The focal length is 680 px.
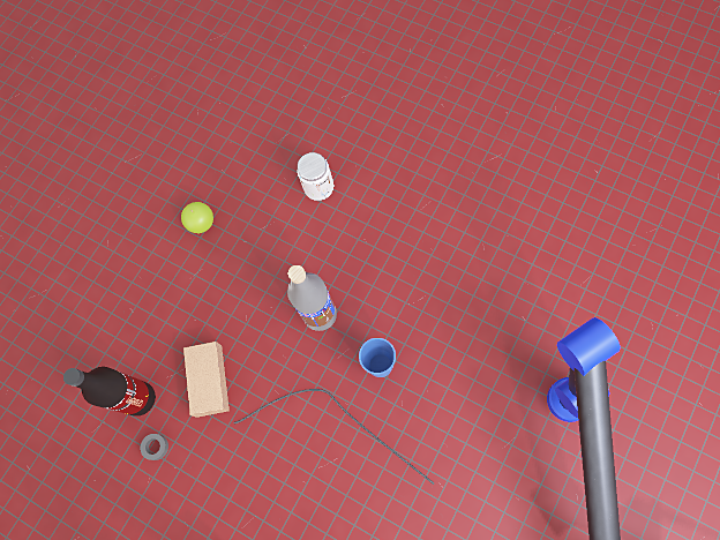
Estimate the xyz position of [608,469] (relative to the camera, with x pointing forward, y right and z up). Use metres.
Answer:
(1.115, 0.410, -0.328)

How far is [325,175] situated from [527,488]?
78.5 cm

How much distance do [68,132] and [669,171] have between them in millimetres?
1464

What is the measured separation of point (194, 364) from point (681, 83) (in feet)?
4.285

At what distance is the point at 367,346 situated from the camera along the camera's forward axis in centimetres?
139.1

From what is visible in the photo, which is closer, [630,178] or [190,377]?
[190,377]

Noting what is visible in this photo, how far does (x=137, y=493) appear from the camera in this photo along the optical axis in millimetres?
1424

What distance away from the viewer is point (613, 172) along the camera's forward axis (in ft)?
5.106

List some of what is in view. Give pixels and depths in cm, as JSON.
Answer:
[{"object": "bottle", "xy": [112, 390], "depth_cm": 129.3}, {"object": "jar", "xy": [315, 175], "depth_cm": 149.1}]

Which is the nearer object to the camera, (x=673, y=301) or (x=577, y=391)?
(x=577, y=391)

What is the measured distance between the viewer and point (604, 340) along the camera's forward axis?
107.7 cm

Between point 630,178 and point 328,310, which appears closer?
point 328,310

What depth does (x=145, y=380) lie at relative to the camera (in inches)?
59.01

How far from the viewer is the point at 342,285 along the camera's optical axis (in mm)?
1528

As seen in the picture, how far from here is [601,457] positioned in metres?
1.111

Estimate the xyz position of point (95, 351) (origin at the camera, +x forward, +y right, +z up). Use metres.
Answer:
(1.530, -0.597, -0.184)

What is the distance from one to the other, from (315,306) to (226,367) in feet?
0.995

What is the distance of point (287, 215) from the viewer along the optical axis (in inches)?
62.73
